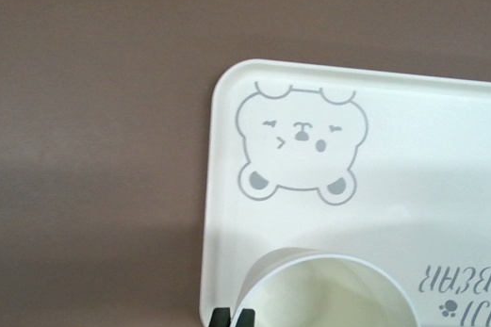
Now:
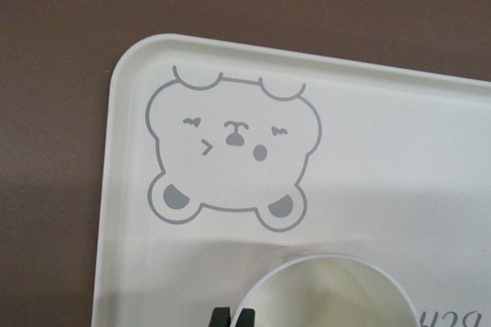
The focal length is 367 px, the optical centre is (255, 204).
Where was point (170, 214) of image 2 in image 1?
[254, 193]
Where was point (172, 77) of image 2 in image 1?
[255, 90]
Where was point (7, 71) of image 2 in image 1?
[136, 91]
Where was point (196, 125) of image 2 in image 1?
[273, 126]
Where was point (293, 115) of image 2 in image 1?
[346, 116]
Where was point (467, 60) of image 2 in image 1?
[488, 65]
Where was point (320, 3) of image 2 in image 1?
[367, 25]
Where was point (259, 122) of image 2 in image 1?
[320, 122]
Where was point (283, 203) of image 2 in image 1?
[338, 183]
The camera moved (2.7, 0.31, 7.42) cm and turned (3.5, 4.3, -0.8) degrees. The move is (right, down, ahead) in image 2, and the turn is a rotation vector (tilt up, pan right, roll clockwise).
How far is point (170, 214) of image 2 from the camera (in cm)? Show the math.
Same point in image 1: (254, 193)
Lens distortion: small
Corrected for the turn = (254, 193) rotated by (-3.5, -4.3, 0.8) degrees = (226, 215)
Parallax in x = 226 - 170 = 56 px
Pixels from centre = 226 - 255 = -29 px
Depth = (focal length * move right - pixels from centre * move ahead) / parallax = (367 * 2.7 - (-29) * 7.42) / 56 = (990.9 - (-215.18)) / 56 = 1206.08 / 56 = 21.5 cm
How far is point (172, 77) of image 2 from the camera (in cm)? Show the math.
Same point in image 1: (255, 90)
Lens distortion: small
Corrected for the turn = (255, 90) rotated by (-3.5, -4.3, 0.8) degrees = (229, 114)
Parallax in x = 229 - 172 = 57 px
Pixels from centre = 229 - 255 = -26 px
Depth = (focal length * move right - pixels from centre * move ahead) / parallax = (367 * 2.7 - (-26) * 7.42) / 57 = (990.9 - (-192.92)) / 57 = 1183.82 / 57 = 20.8 cm
